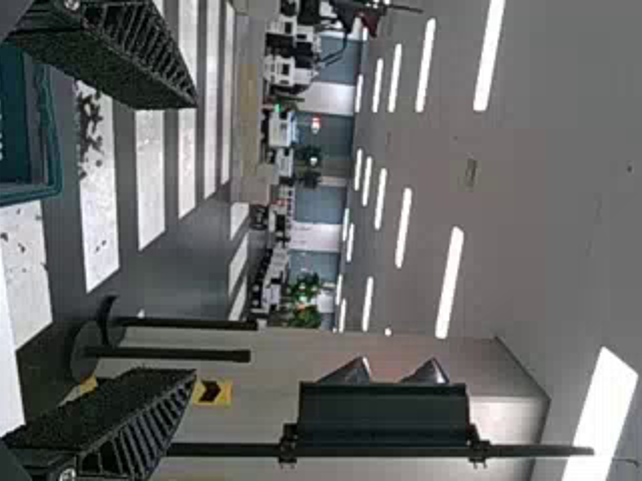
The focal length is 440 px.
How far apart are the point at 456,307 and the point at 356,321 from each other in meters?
6.421

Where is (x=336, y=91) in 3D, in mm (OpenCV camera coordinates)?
(464, -4418, 12810)

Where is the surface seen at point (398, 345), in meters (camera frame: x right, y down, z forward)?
(0.562, 0.762, 3.111)

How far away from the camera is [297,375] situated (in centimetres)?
270.2

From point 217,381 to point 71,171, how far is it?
1.329m

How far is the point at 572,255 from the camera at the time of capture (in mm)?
2422

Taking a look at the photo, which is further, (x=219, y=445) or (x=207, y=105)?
(x=207, y=105)

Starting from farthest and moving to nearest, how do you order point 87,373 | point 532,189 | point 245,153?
point 245,153
point 532,189
point 87,373

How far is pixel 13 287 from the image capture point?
185.4cm

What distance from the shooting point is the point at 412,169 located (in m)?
6.459

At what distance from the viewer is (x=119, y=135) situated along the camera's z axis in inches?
106.50

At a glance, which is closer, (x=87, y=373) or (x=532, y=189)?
(x=87, y=373)

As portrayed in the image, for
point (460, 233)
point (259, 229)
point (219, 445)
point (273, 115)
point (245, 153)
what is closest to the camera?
point (219, 445)

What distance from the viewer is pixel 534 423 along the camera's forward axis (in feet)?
8.493

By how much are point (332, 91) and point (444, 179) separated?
8.801m

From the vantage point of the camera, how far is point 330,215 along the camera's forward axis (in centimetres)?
1335.3

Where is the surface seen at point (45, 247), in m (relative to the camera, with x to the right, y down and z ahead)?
(-1.227, 0.031, 2.055)

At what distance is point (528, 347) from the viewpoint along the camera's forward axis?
284.5 cm

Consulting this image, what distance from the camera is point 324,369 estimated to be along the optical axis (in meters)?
2.777

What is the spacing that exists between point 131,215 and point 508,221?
2.712 meters

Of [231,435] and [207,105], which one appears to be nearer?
[231,435]

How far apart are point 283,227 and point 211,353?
325.36 inches

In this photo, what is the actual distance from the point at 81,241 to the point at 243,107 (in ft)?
16.024
